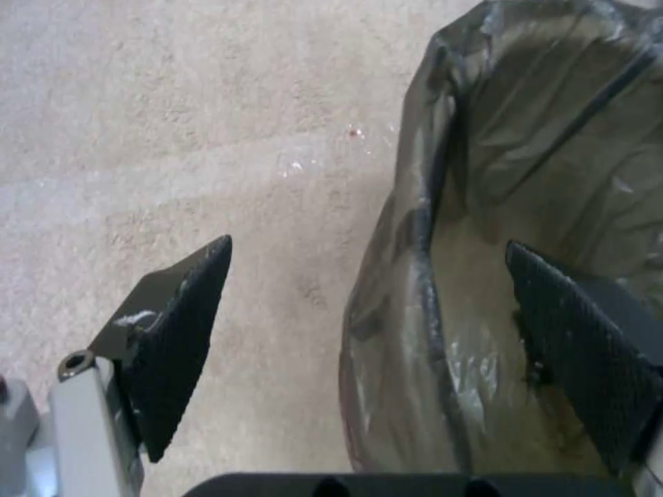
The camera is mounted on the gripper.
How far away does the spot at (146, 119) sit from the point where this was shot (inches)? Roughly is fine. about 15 in
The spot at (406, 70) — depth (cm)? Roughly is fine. about 48 cm
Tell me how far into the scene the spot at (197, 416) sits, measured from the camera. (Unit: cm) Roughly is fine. about 31 cm
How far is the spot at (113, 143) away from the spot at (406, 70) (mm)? about 380 mm
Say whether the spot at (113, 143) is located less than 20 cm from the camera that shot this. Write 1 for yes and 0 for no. 0
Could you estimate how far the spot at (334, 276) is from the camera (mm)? about 382 mm
